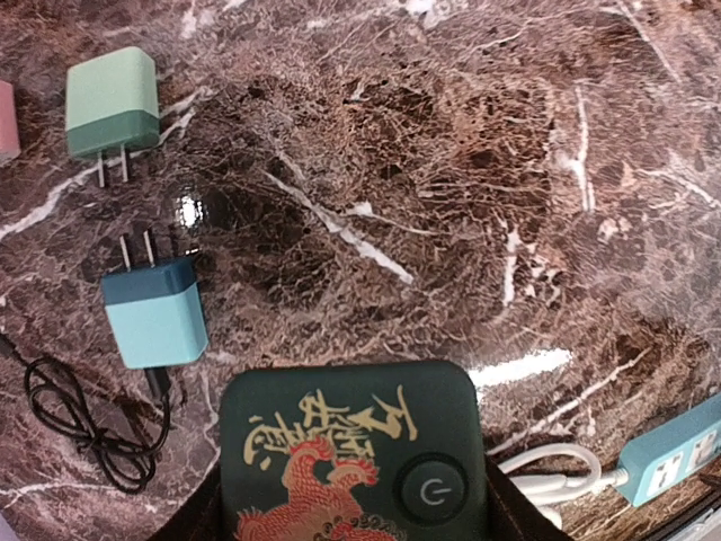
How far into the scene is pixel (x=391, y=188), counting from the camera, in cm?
17.6 centimetres.
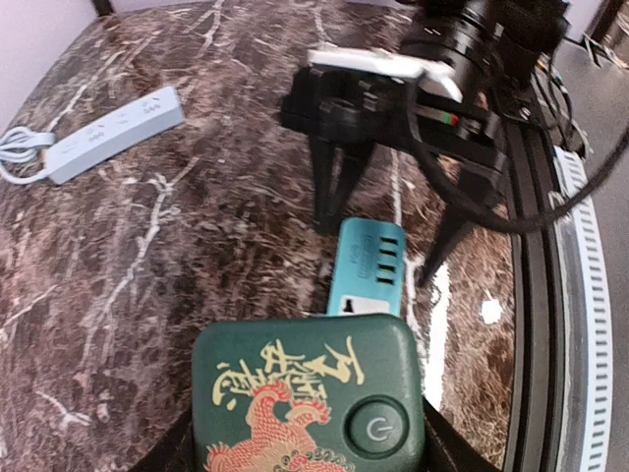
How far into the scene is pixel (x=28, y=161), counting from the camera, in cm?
33.7 centimetres.
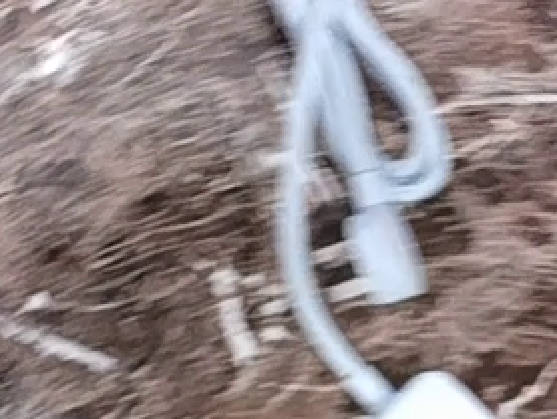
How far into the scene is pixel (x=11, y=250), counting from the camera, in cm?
27.9 centimetres.
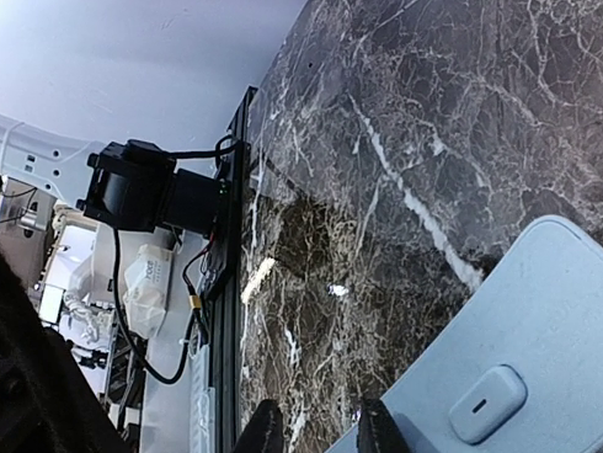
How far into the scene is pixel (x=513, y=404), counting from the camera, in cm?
6.5 centimetres.
